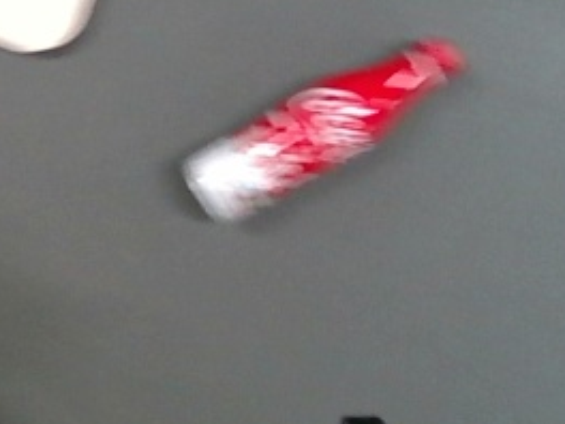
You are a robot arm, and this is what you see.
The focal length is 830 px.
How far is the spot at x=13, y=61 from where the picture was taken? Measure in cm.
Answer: 57.9 cm.
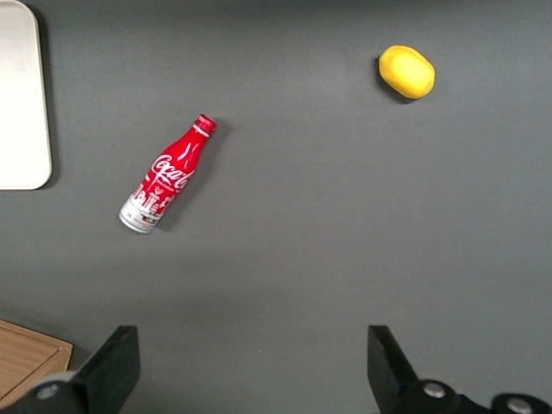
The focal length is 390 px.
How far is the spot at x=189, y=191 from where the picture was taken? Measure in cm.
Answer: 59.1 cm.
